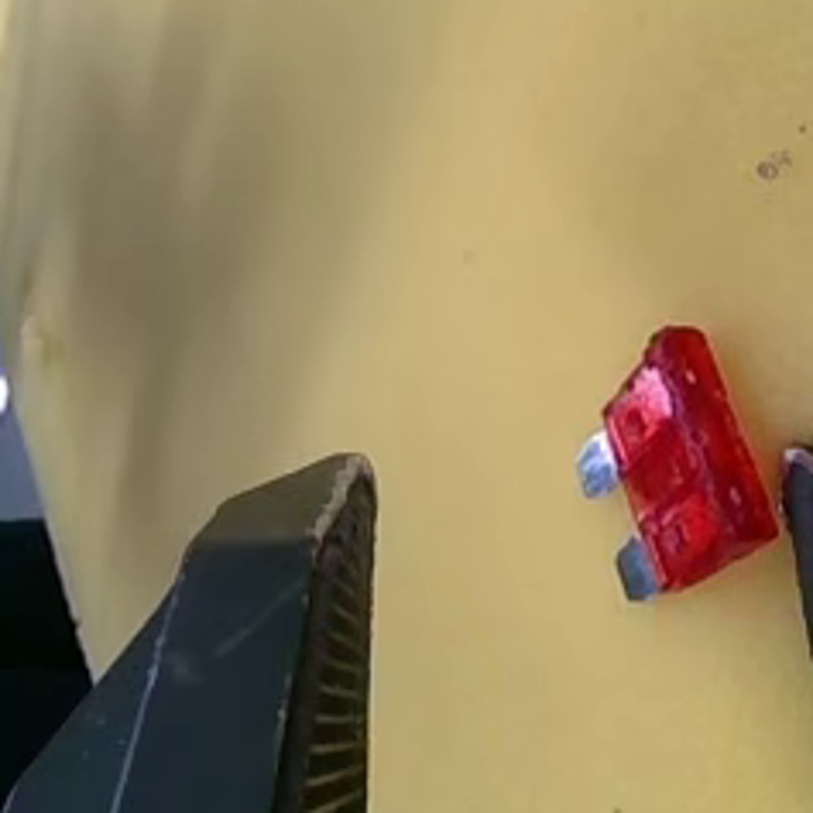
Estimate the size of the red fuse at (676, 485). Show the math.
Real span ≈ 1.8 cm
Opposite edges: (630, 374), (713, 574)
Apparent span = √((713 - 630)² + (574 - 374)²) = 217 px
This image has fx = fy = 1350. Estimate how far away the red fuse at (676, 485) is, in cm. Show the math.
Depth = focal length × real span / apparent span = 1350 × 1.8 / 217 = 11.2 cm
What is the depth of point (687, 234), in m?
0.114
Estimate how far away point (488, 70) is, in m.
0.142
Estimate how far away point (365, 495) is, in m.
0.104
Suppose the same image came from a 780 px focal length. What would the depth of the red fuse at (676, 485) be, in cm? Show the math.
Depth = focal length × real span / apparent span = 780 × 1.8 / 217 = 6.5 cm
